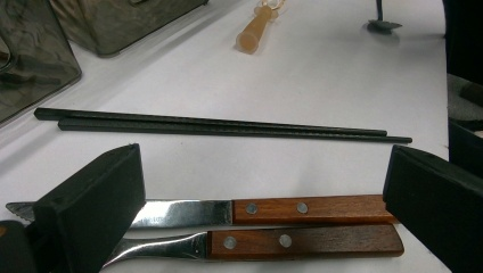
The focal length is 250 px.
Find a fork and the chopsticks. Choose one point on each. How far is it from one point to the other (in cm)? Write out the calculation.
Fork: at (256, 241), depth ≈ 11.6 cm
Chopsticks: at (221, 126), depth ≈ 16.7 cm
Offset in the image plane ≈ 6.0 cm
Depth offset = 16.7 − 11.6 = 5.1 cm
Total distance = √(offset in the image plane² + depth offset²) = √(6.0² + 5.1²) = 7.9 cm
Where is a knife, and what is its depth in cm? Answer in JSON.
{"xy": [256, 209], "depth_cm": 12.6}
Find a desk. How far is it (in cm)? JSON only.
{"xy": [319, 74], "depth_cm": 22.3}
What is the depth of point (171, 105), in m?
0.18
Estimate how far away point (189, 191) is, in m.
0.14
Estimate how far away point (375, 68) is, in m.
0.24
